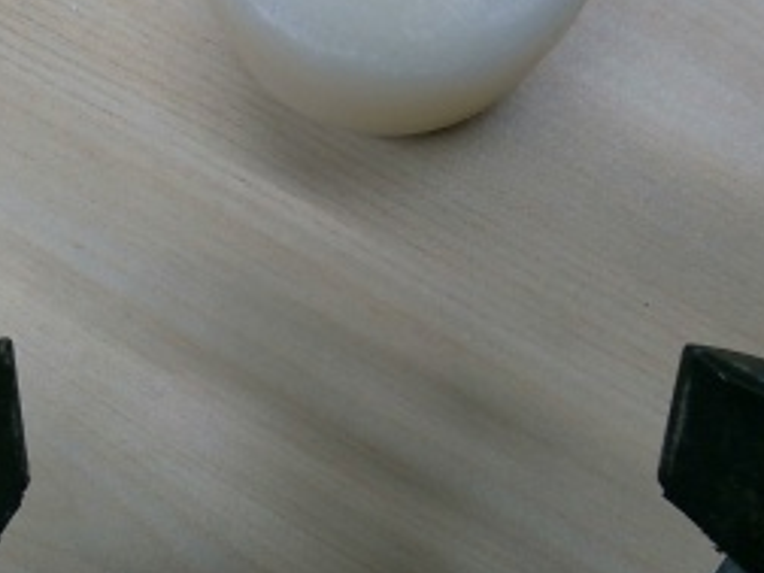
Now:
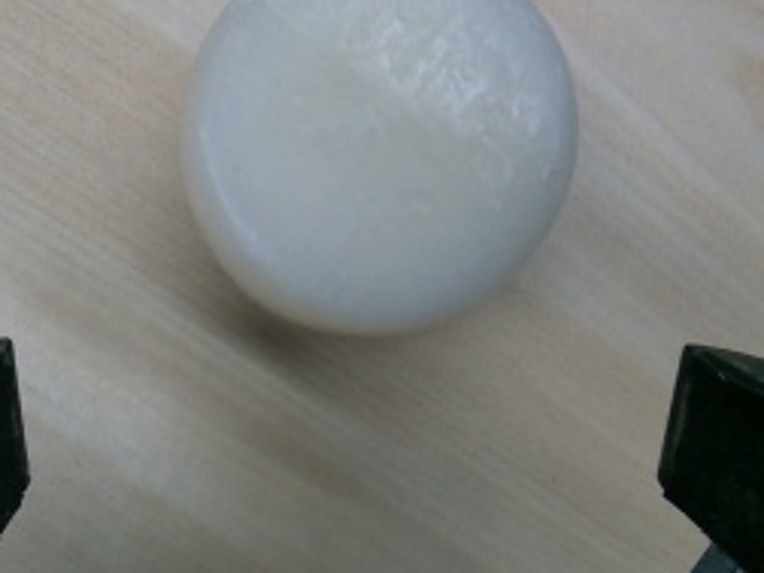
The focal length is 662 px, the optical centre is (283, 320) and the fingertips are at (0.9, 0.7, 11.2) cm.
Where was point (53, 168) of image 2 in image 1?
[84, 20]
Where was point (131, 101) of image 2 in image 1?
out of view
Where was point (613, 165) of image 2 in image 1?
out of view
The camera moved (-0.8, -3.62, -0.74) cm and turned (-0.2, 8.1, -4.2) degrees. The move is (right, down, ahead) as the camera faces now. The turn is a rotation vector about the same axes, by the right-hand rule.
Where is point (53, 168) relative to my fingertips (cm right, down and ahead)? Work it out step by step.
Same point in image 1: (84, 20)
Lens distortion: small
With the camera's turn undone = (84, 20) rotated by (0.2, -8.1, 4.2) degrees = (1, -17)
Disparity in y = -17 - 168 = -185 px
Pixels from centre = -17 - 320 = -337 px
Depth = (focal length × move down - pixels from centre × move ahead) / disparity = (662 × (-3.62) - (-337) × (-0.74)) / (-185) = (-2396.44 - 249.38) / (-185) = -2645.82 / (-185) = 14.3 cm
Right of the camera = (x - centre x) × depth / focal length = (53 - 283) × 14.3 / 662 = -5.0 cm
Down from the camera = (y - centre y) × depth / focal length = (168 - 320) × 14.3 / 662 = -3.3 cm
From the fingertips = (right, down, depth) - fingertips = (-5.0, -3.3, 14.3) - (0.9, 0.7, 11.2) = (-5.9, -4.0, 3.1) cm
Would closing now pinch that exact spot? no
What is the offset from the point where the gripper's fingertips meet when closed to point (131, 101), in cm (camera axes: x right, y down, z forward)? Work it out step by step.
Same point in image 1: out of view, so can't triangulate
Estimated depth ≈ 14.1 cm
Right of the camera = (x - centre x) × depth / focal length = (131 - 283) × 14.1 / 662 = -3.2 cm
Down from the camera = (y - centre y) × depth / focal length = (101 - 320) × 14.1 / 662 = -4.7 cm
From the fingertips = (right, down, depth) - fingertips = (-3.2, -4.7, 14.1) - (0.9, 0.7, 11.2) = (-4.1, -5.4, 2.9) cm
Would closing now pinch that exact spot? no
